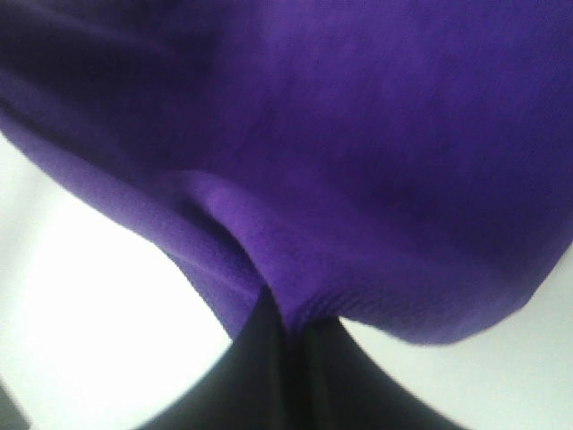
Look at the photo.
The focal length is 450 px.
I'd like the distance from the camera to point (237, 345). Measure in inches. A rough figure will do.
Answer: About 3 in.
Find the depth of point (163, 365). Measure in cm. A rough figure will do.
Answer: It's about 32 cm away.
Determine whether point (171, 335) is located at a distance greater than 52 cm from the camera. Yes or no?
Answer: No
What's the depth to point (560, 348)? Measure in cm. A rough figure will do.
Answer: Depth: 20 cm.
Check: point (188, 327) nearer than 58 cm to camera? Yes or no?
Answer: Yes
